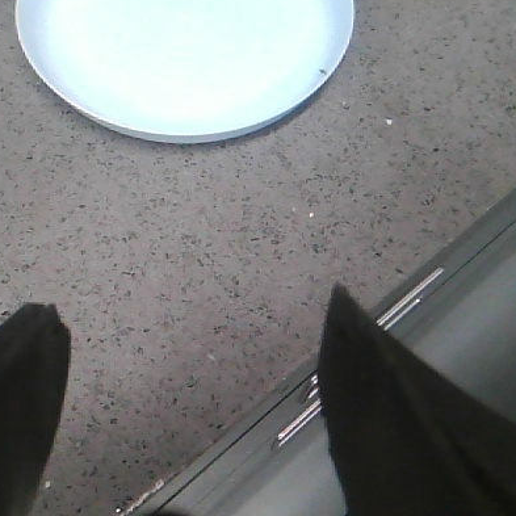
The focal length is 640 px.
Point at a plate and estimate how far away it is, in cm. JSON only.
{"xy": [183, 29], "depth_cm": 36.9}
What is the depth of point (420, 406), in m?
0.08
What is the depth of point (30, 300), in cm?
28.9
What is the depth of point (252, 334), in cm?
28.2
